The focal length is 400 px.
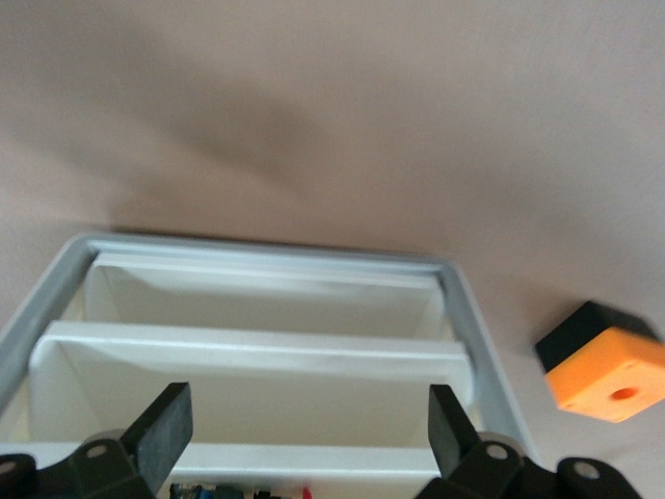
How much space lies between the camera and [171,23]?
0.688 feet

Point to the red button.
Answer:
[307, 491]

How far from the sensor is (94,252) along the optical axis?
28.0cm

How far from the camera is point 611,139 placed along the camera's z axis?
0.828 ft

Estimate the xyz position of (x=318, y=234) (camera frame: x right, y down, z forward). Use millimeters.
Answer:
(-13, -14, 301)

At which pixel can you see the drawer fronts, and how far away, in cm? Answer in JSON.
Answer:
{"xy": [260, 353], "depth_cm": 24.0}

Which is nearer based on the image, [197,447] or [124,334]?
[197,447]

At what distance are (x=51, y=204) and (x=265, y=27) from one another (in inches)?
7.78

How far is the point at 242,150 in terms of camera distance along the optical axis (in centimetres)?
25.7

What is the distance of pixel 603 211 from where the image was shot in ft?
0.945

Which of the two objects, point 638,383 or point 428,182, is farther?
point 638,383

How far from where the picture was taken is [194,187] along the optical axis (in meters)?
0.275

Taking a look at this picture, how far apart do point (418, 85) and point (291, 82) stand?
0.073 metres

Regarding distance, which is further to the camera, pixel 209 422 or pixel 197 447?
pixel 209 422

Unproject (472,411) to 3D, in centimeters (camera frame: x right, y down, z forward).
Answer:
(8.3, 9.6, 24.4)

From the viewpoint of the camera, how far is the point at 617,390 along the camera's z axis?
13.06 inches

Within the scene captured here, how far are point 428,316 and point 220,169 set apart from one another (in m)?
0.189

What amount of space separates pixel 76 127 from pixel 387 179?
7.80 inches

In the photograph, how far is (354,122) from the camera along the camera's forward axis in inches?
9.64
